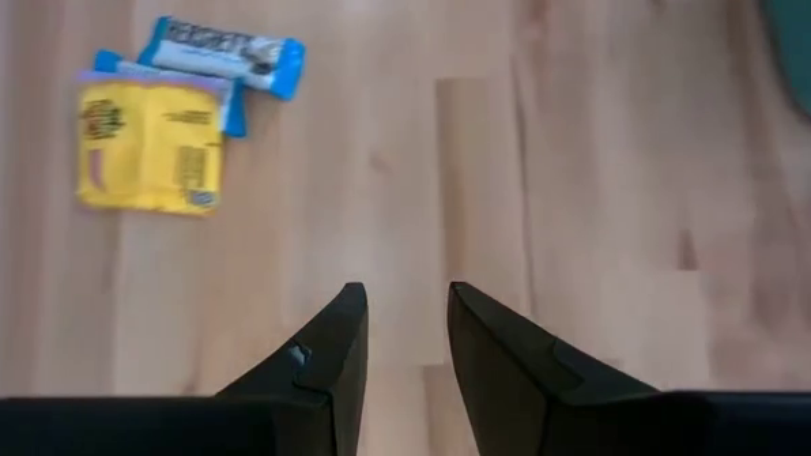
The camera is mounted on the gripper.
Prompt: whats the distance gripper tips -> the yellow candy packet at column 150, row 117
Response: approx. 20.1 centimetres

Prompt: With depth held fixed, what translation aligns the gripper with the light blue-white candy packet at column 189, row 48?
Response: 11.5 centimetres to the left; 6.5 centimetres up

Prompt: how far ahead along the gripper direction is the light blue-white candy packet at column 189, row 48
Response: approx. 17.0 centimetres

